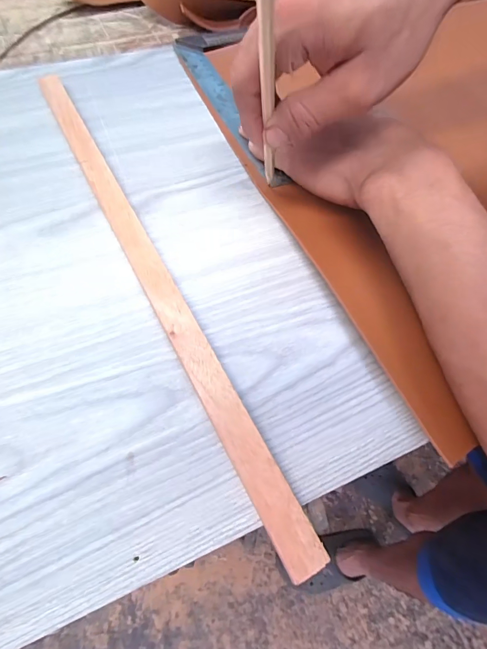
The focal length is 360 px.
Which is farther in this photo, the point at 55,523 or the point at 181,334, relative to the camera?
the point at 181,334

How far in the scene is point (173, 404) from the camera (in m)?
0.21

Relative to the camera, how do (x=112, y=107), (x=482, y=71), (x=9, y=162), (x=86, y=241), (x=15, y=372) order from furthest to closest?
(x=482, y=71)
(x=112, y=107)
(x=9, y=162)
(x=86, y=241)
(x=15, y=372)

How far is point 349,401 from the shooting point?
218 millimetres

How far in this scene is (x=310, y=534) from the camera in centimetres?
17.1

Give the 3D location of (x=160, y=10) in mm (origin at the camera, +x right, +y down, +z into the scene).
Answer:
(-104, -395, 458)

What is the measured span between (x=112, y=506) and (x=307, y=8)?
259mm

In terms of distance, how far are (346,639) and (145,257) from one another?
1.02 meters

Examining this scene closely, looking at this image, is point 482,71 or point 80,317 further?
point 482,71

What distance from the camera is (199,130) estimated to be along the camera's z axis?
348 mm

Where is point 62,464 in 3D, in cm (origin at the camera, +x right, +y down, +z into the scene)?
(-9.5, 7.3, 19.0)

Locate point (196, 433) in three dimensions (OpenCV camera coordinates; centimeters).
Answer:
(-2.6, 6.1, 20.3)

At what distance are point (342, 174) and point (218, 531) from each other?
0.772 feet

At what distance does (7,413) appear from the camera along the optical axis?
0.20 meters

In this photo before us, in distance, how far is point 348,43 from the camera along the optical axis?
0.588 ft

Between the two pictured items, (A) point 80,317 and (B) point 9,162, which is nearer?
(A) point 80,317

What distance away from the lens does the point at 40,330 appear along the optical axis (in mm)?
230

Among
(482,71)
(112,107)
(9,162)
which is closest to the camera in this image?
(9,162)

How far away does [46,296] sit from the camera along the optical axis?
24.2 centimetres

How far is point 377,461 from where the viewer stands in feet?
0.66

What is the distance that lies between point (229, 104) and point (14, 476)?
1.193ft

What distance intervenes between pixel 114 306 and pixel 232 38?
37.3cm

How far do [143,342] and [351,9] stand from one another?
0.20 m
